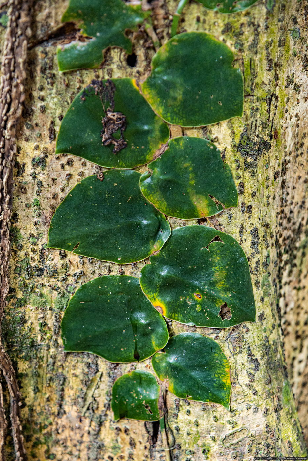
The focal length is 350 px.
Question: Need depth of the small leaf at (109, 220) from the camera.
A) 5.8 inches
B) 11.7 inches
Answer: A

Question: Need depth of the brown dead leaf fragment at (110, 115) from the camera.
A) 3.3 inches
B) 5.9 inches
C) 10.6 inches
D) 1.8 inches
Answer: B

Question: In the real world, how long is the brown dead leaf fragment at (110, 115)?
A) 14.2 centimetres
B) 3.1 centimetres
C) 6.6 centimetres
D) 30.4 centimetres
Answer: B

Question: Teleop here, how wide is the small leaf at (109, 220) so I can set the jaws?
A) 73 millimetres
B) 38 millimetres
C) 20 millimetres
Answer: B

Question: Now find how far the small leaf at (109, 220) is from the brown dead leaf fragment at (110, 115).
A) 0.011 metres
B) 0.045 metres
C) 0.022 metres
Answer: B

